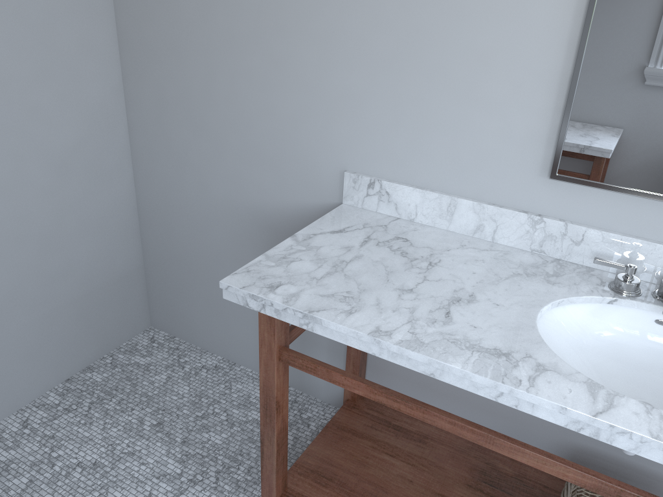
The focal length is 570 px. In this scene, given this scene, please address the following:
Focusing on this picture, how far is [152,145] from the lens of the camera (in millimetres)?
2262

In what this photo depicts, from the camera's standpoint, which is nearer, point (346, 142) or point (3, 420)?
point (346, 142)

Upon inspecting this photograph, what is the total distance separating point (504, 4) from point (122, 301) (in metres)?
1.92

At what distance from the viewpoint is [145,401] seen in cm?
226

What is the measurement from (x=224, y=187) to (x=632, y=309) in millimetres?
1409

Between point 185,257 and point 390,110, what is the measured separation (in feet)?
3.77

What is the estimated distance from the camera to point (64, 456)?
2000mm

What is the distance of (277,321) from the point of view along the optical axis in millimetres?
1406

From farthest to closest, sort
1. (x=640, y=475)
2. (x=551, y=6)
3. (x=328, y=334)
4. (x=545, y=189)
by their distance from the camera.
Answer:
(x=640, y=475) → (x=545, y=189) → (x=551, y=6) → (x=328, y=334)

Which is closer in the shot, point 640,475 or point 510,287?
point 510,287

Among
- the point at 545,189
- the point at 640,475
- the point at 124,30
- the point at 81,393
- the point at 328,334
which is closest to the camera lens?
the point at 328,334

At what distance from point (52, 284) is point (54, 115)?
2.07 feet

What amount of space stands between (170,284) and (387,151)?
4.13ft

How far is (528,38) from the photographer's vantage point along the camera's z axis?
1438mm

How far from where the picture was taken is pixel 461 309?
1332 millimetres

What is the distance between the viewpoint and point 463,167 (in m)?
1.65

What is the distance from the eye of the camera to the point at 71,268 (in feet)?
7.33

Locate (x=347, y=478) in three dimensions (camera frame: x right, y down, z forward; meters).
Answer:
(0.05, 0.71, 1.77)

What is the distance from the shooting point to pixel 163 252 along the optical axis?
247cm

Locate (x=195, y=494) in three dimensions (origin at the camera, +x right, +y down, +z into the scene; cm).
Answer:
(-44, 81, 188)

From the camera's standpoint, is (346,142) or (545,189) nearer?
(545,189)

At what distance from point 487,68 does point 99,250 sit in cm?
165

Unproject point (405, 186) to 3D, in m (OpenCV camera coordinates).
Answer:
(0.23, -0.19, 1.74)
